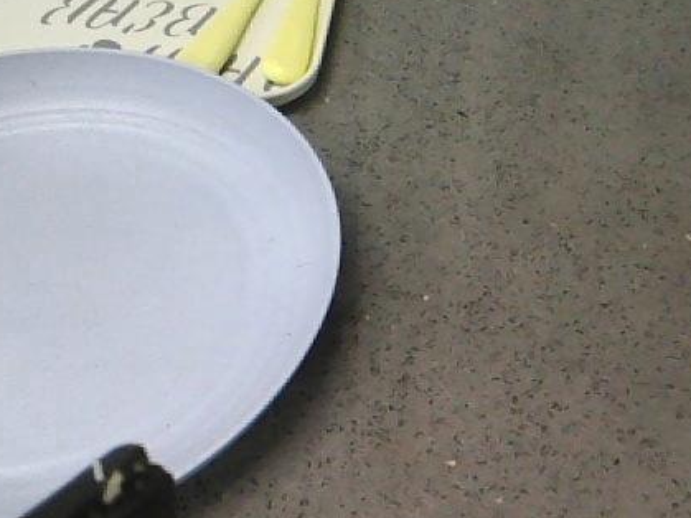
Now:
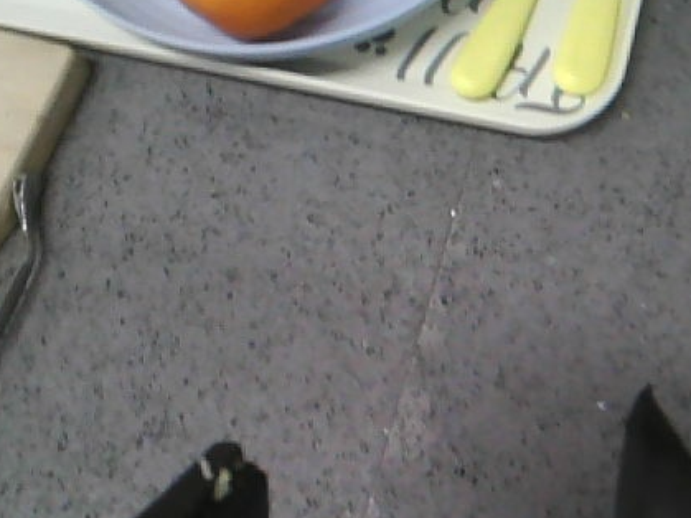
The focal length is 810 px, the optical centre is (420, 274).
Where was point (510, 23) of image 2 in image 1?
[224, 37]
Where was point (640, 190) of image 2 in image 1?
[343, 148]
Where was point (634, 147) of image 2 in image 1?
[336, 120]
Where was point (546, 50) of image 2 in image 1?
[257, 58]
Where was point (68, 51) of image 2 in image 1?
out of view
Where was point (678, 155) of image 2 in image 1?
[373, 124]
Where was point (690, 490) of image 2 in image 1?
on the gripper
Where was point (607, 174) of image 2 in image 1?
[315, 138]
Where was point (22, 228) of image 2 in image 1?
out of view
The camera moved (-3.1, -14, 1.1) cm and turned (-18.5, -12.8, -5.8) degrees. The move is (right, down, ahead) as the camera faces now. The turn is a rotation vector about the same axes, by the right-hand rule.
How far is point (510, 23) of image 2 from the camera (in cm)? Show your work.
Match in image 1: (224, 37)
Lens distortion: small
Corrected for the turn = (224, 37) rotated by (18.5, 12.8, 5.8) degrees = (436, -290)
Disparity in y = -290 - 23 = -313 px
Pixels from centre = -290 - 274 = -564 px
Depth = (focal length * move down - pixels from centre * move ahead) / disparity = (810 * (-14) - (-564) * 1.1) / (-313) = (-11340 - (-620.4)) / (-313) = -10719.6 / (-313) = 34.2 cm
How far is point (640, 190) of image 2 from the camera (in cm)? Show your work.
Match in image 1: (343, 148)
Lens distortion: small
Corrected for the turn = (343, 148) rotated by (18.5, 12.8, 5.8) degrees = (557, -146)
Disparity in y = -146 - 190 = -336 px
Pixels from centre = -146 - 274 = -420 px
Depth = (focal length * move down - pixels from centre * move ahead) / disparity = (810 * (-14) - (-420) * 1.1) / (-336) = (-11340 - (-462)) / (-336) = -10878 / (-336) = 32.4 cm
